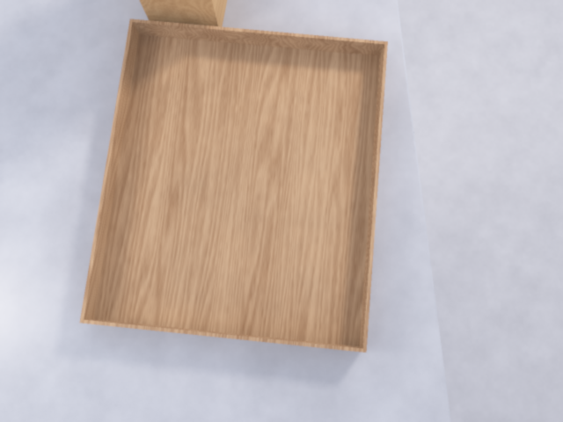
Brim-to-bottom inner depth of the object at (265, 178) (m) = 0.027
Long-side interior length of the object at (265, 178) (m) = 0.310
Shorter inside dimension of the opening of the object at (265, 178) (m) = 0.266
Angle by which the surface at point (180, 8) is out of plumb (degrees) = 0
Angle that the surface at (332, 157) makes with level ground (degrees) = 0
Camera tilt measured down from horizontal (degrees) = 80
